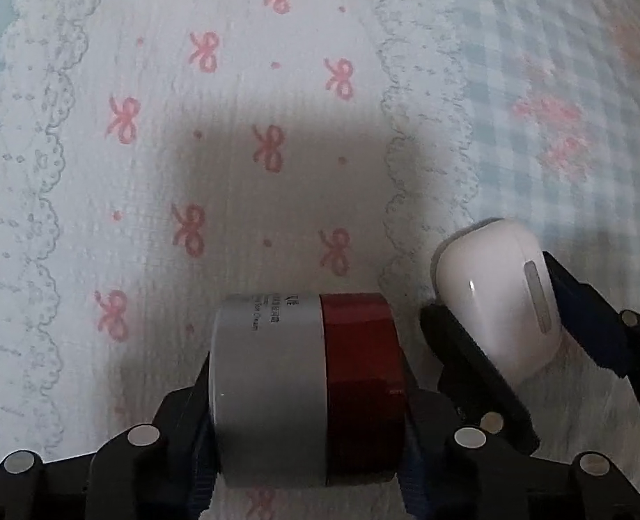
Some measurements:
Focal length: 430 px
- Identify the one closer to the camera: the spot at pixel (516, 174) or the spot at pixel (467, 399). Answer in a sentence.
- In the comparison between the spot at pixel (516, 174) and the spot at pixel (467, 399), the closer to the camera is the spot at pixel (467, 399).
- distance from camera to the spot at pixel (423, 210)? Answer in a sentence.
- From where the picture was taken, the spot at pixel (423, 210) is about 15.6 centimetres away.
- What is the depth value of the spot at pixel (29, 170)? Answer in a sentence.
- The distance from the camera to the spot at pixel (29, 170) is 11.8 centimetres.
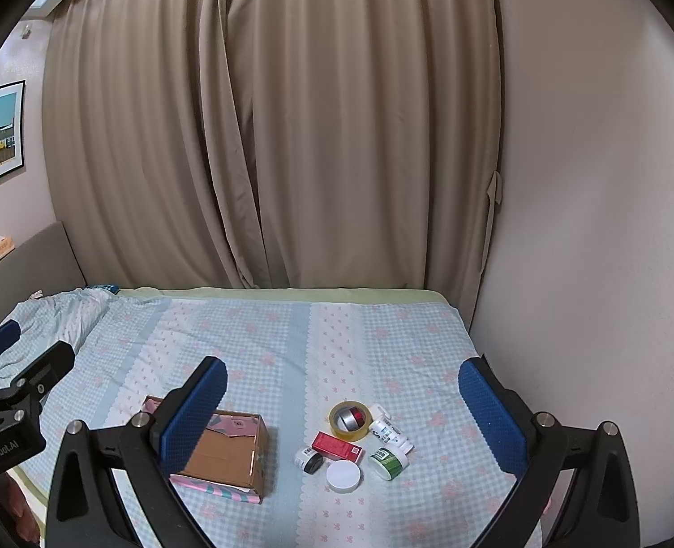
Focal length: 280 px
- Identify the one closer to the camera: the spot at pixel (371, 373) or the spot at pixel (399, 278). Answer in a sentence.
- In the comparison between the spot at pixel (371, 373) and the spot at pixel (399, 278), the closer to the camera is the spot at pixel (371, 373).
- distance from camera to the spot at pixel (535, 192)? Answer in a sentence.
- From where the picture was taken, the spot at pixel (535, 192) is about 65.2 centimetres away.
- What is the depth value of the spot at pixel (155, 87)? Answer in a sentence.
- The distance from the camera to the spot at pixel (155, 87) is 68.9 centimetres.
